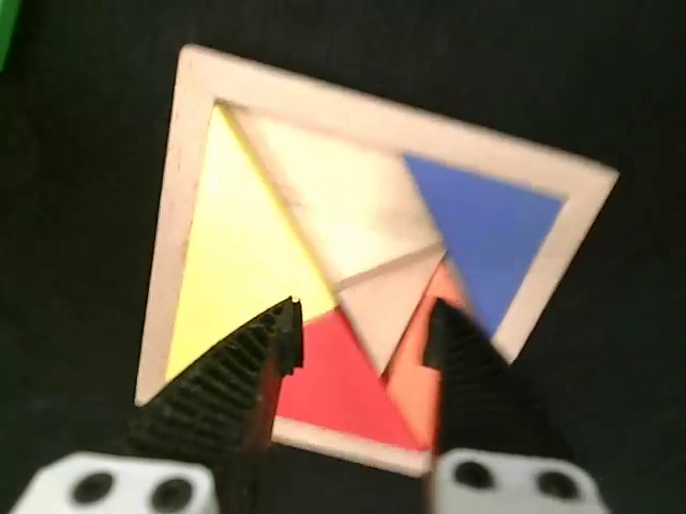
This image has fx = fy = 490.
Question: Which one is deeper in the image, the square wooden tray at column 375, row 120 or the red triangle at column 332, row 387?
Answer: the red triangle

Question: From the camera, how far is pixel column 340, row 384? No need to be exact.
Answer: ~17 cm

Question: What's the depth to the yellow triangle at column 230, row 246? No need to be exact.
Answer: ~15 cm

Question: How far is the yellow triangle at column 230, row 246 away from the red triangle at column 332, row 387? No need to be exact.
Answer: ~6 cm

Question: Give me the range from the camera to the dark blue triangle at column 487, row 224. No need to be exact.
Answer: ~14 cm

